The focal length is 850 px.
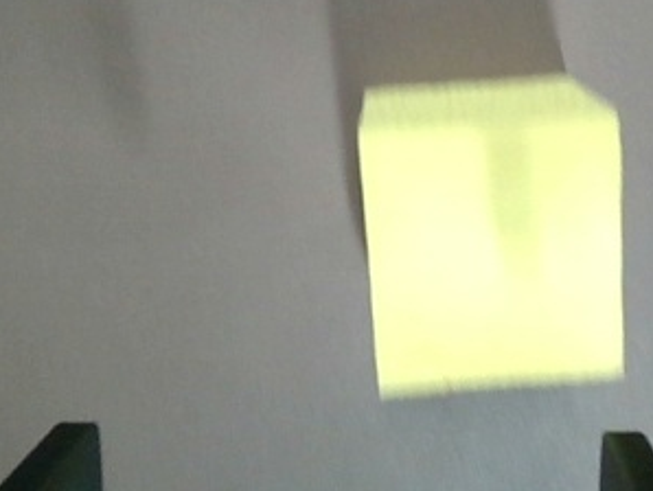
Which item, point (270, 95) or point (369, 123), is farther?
point (270, 95)

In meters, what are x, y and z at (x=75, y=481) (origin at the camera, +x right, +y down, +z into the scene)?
(-0.041, 0.038, 0.148)

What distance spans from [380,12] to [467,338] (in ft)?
0.316

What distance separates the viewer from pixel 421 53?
24.0 cm

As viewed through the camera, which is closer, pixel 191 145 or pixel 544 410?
pixel 191 145

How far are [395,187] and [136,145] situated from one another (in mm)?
95

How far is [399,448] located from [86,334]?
105 mm

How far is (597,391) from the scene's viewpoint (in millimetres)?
271

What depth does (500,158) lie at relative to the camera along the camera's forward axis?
18.9cm

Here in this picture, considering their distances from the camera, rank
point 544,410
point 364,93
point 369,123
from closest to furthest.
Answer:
point 369,123 → point 364,93 → point 544,410

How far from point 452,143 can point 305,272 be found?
0.088 metres

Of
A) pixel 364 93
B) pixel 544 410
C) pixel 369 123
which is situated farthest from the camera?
pixel 544 410

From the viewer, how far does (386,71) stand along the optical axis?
0.794 feet

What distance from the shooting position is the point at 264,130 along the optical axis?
9.85 inches

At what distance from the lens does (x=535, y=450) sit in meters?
0.279

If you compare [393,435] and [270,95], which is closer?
[270,95]

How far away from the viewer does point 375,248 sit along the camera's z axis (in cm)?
19.8

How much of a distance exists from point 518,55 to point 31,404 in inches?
7.34

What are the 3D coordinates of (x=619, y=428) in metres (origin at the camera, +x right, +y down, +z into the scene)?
(0.095, 0.059, 0.274)

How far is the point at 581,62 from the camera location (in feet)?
0.778

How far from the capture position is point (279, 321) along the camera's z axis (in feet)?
0.884

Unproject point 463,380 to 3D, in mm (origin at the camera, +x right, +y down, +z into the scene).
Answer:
(33, 32, 207)

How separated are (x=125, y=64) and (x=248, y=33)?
0.120 feet
